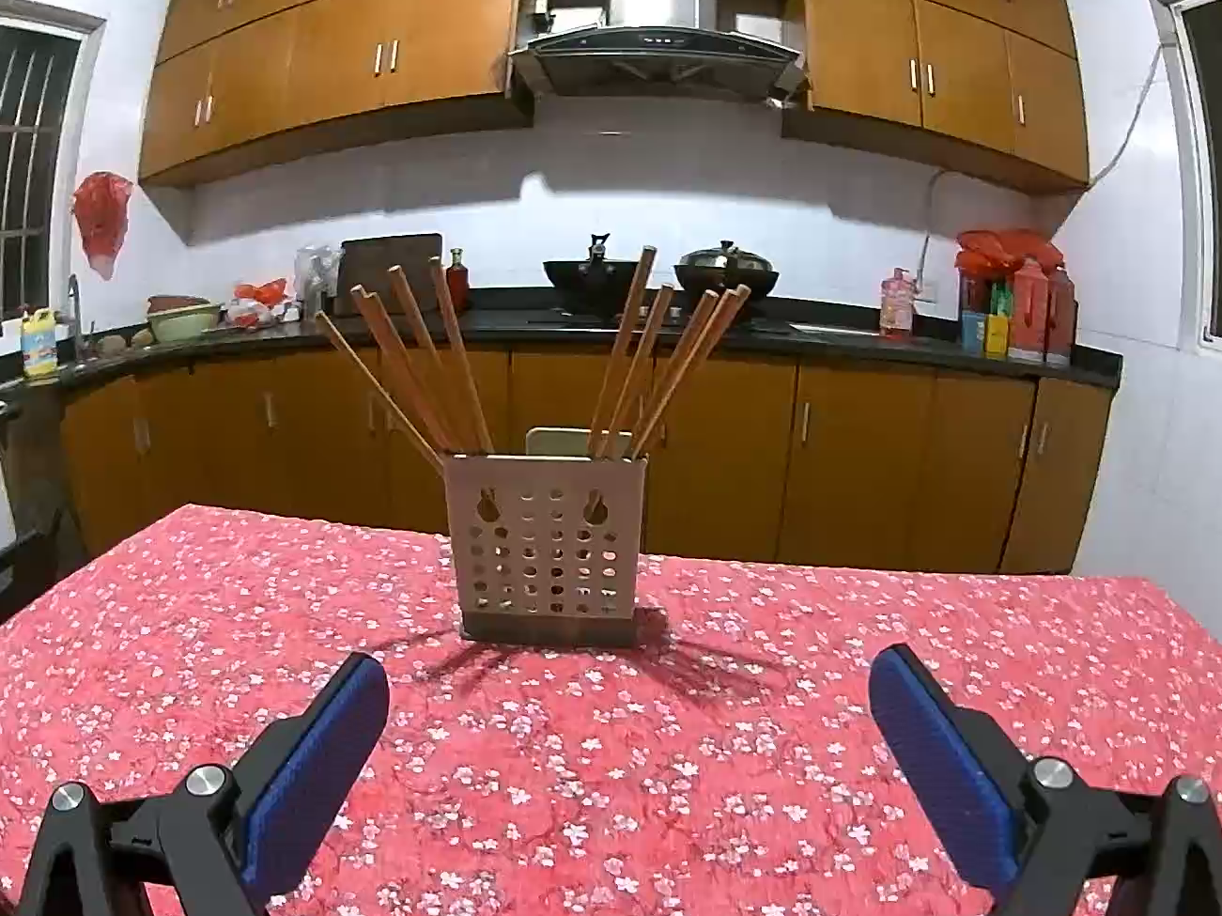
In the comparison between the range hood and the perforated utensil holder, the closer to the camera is the perforated utensil holder.
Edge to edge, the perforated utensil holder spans 12.8cm.
